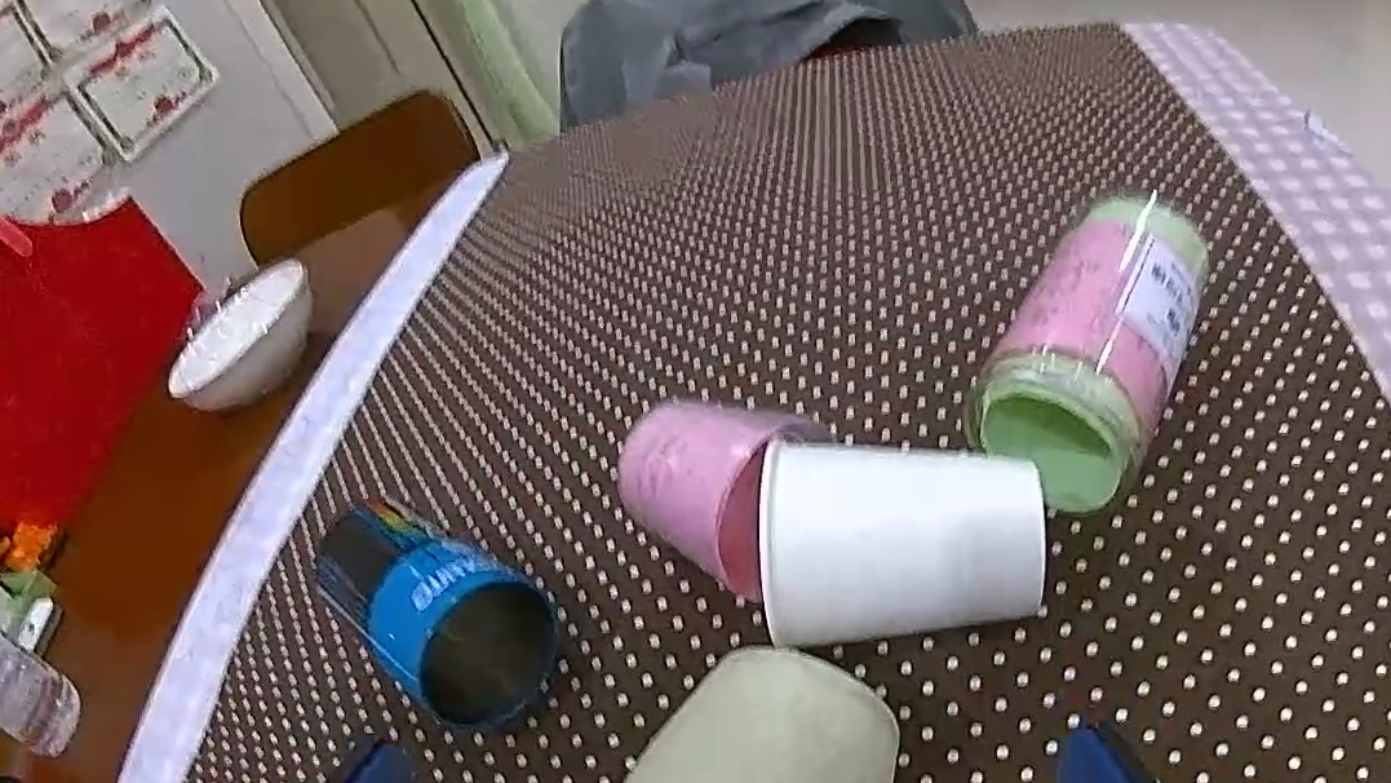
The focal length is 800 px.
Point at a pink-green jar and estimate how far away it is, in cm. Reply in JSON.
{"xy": [1103, 348], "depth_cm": 24.6}
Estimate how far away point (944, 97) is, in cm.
53.1
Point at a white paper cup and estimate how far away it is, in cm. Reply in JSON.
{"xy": [903, 542], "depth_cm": 23.8}
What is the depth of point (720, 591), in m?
0.317
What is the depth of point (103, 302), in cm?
71.6
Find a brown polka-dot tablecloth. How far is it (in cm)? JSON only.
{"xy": [993, 141], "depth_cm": 46.9}
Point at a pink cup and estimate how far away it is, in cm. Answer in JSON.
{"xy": [690, 477], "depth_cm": 28.1}
